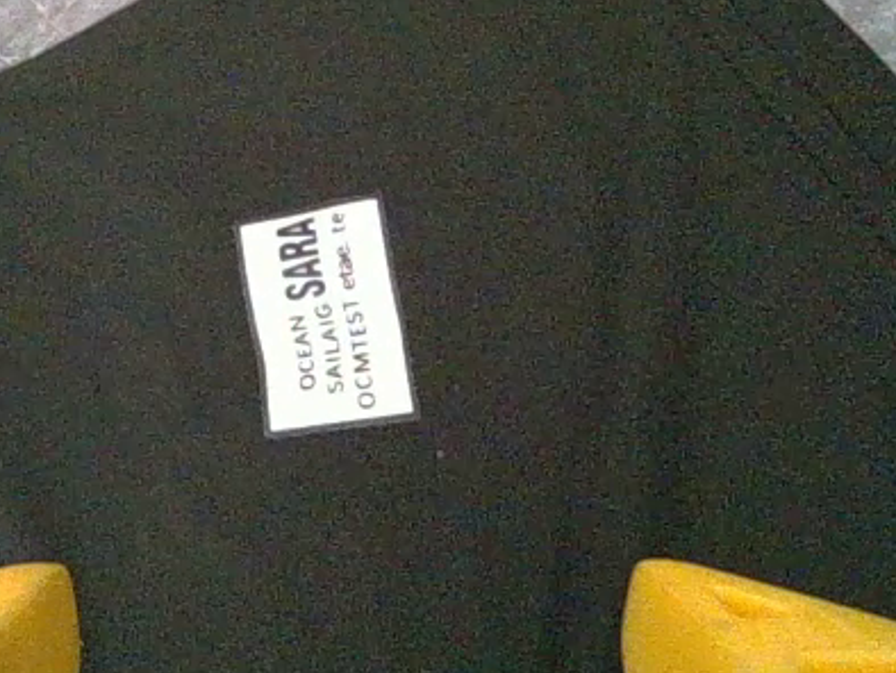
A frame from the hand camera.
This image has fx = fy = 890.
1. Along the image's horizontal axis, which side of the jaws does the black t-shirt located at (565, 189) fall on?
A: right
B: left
A
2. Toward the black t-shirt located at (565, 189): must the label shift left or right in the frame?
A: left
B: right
B
